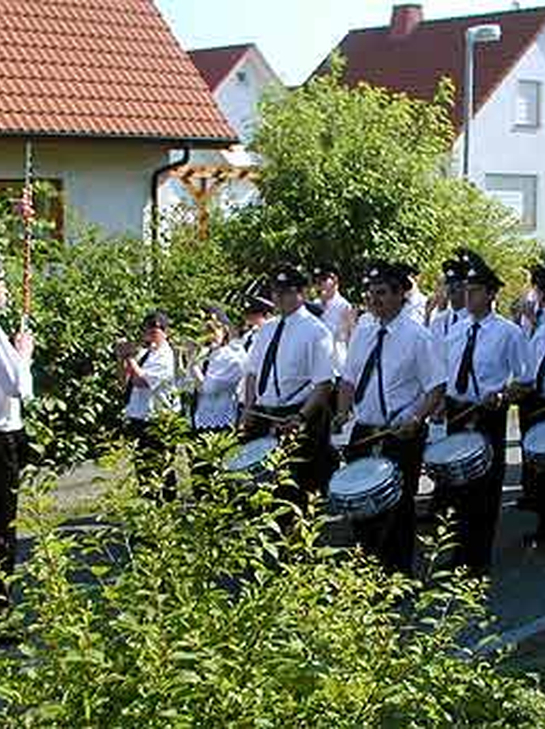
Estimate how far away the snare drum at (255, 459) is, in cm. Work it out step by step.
Edges: (226, 468), (277, 439)
True span ≈ 35.0 cm
Apparent span = √((277 − 226)² + (468 − 439)²) = 59 px
Focal length ≈ 1310 px
Depth = focal length × true span ÷ apparent span = 1310 × 35.0 ÷ 59 = 777.1 cm
